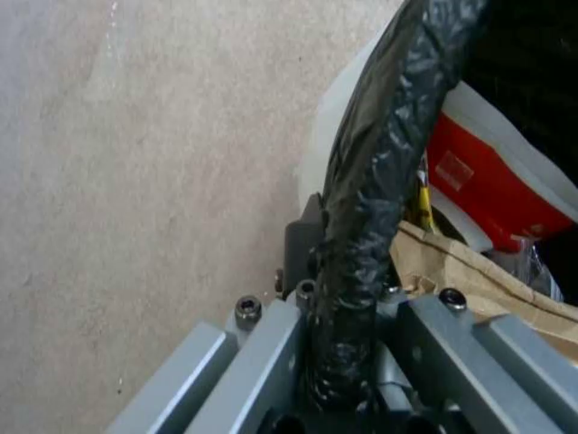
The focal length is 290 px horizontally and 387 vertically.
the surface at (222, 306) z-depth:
14.7in
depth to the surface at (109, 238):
15.6in
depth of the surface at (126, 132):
17.5in
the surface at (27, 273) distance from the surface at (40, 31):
13.1in
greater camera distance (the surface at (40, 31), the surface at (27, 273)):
the surface at (40, 31)
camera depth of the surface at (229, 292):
14.9in
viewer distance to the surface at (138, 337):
14.2in
